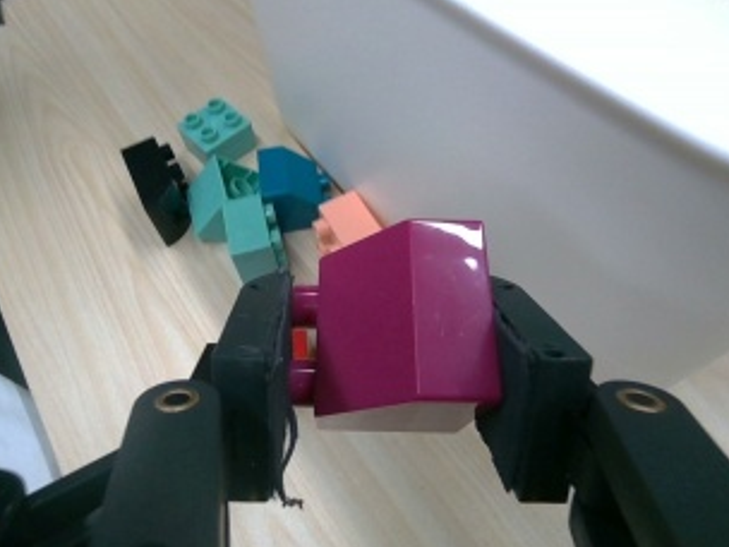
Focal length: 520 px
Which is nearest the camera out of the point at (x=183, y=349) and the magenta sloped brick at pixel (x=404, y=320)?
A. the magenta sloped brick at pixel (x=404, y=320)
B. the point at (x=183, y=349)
A

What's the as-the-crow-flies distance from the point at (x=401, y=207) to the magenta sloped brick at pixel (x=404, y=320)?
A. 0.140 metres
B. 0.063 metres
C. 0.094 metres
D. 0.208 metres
A

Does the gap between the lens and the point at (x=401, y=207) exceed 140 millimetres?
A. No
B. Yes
B

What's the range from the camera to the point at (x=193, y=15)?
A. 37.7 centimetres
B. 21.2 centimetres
A

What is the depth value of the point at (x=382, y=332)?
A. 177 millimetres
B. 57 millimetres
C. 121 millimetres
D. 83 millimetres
D

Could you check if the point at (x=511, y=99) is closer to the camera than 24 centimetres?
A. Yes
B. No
A

